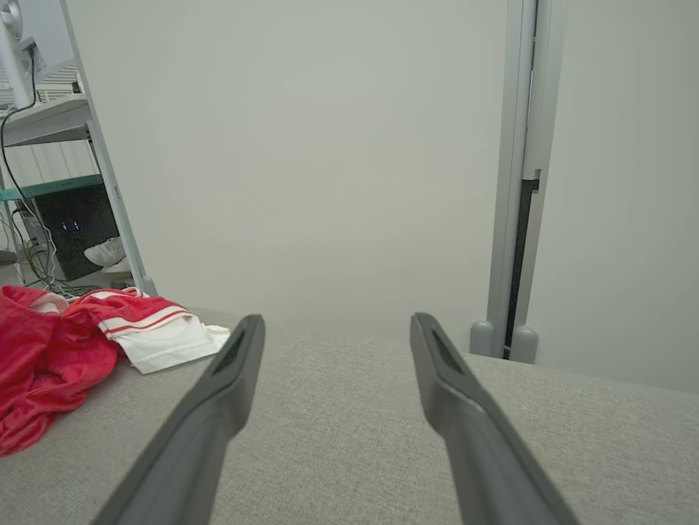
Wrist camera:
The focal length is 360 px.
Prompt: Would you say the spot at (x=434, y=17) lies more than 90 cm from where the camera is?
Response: No.

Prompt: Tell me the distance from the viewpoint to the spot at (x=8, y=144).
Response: Looks like 137.8 cm.

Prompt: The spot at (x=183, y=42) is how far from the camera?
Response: Its depth is about 73.8 cm.

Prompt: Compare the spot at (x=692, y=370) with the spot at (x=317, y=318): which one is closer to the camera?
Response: The spot at (x=692, y=370) is closer.

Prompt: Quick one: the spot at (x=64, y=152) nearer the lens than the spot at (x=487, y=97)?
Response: No.

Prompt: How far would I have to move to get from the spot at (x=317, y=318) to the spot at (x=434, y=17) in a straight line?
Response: Straight line: 57.9 cm.

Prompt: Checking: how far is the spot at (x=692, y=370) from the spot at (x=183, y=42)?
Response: Best guess: 105.2 cm.

